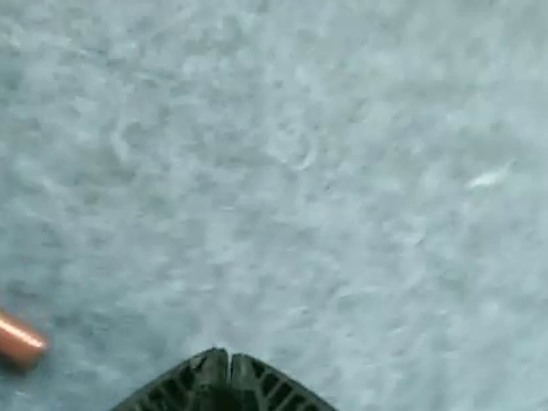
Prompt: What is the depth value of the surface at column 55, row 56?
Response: 6.9 in, roughly.

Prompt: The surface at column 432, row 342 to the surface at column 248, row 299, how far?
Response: It's about 2.0 in.

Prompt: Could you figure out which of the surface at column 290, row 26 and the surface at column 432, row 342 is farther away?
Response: The surface at column 290, row 26 is deeper.

